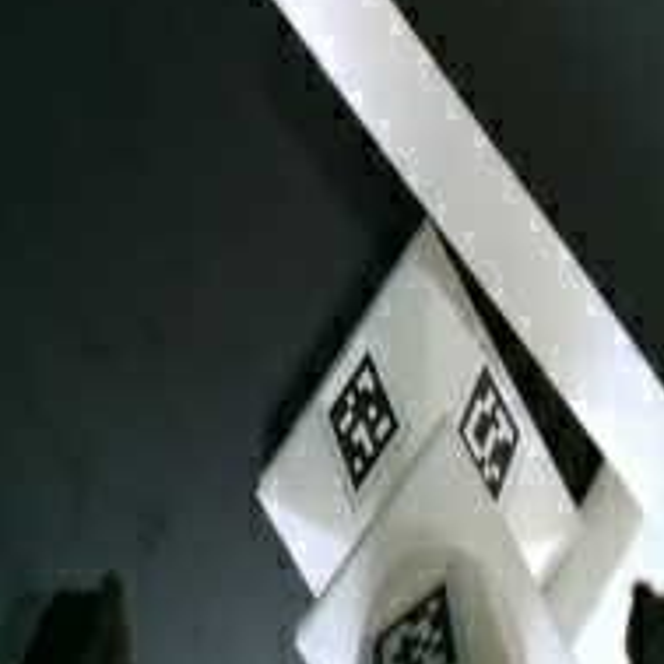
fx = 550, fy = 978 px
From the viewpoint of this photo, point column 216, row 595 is 0.220m away.
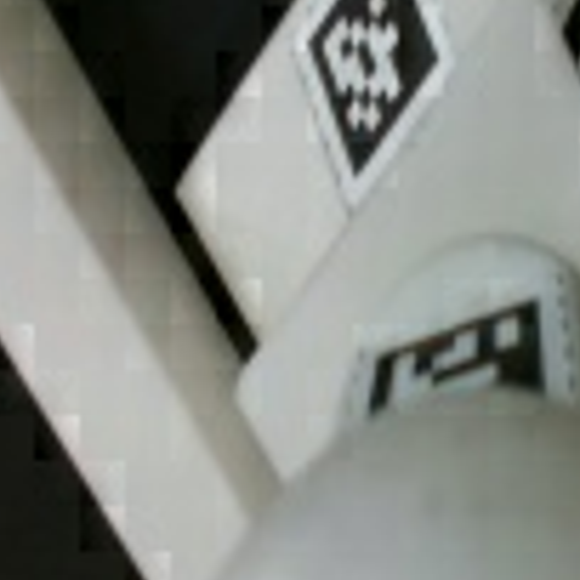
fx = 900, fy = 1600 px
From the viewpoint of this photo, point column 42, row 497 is 0.216m away.
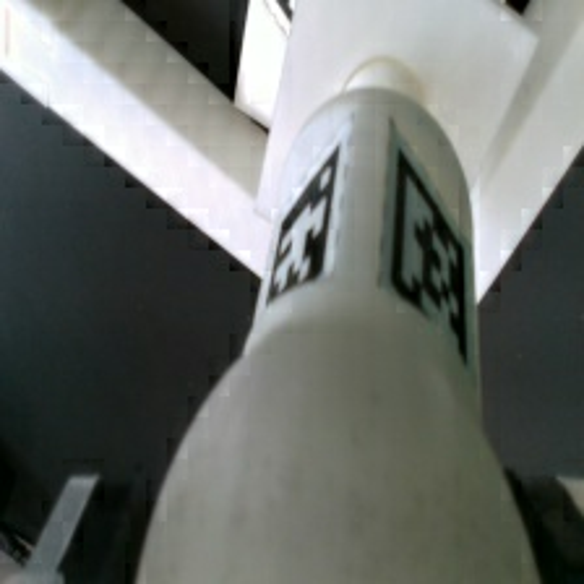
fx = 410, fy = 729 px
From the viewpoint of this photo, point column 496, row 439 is 0.249m away.
